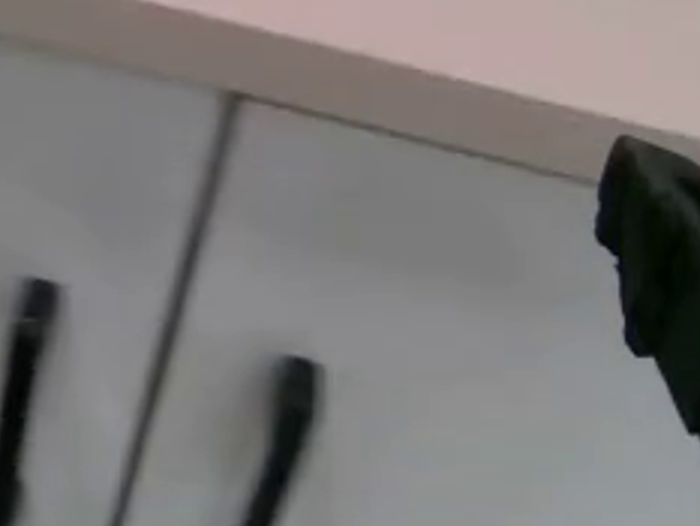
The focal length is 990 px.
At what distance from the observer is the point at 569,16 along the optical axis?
35.3 centimetres

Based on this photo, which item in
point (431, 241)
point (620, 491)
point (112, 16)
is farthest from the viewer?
point (620, 491)

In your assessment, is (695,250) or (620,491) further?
(620,491)

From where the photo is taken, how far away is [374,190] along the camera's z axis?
0.894 feet

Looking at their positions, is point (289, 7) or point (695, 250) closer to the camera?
point (695, 250)

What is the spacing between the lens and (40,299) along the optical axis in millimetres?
279

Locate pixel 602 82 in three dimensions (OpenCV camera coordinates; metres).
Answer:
(0.069, -0.051, 0.289)

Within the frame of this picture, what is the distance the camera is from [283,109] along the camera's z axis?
0.841 feet

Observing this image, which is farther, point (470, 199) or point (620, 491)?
point (620, 491)

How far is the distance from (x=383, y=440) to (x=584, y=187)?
10.4 cm

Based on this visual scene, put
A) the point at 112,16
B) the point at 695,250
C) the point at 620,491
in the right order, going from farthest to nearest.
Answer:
the point at 620,491 → the point at 112,16 → the point at 695,250

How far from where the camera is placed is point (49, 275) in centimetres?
28.4

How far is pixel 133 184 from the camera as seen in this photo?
269 mm

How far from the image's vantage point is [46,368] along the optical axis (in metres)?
0.30

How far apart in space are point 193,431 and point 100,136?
0.11 metres

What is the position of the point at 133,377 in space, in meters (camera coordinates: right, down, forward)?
(-0.069, 0.036, 0.306)

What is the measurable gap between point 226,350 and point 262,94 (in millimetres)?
90

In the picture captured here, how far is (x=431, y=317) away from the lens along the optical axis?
29.7 centimetres

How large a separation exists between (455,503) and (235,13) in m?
0.18

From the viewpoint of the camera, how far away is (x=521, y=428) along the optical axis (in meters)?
0.32

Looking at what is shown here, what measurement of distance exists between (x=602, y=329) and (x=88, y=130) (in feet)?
0.51

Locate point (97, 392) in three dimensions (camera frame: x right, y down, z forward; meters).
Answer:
(-0.081, 0.042, 0.308)

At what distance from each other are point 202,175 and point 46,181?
45 mm
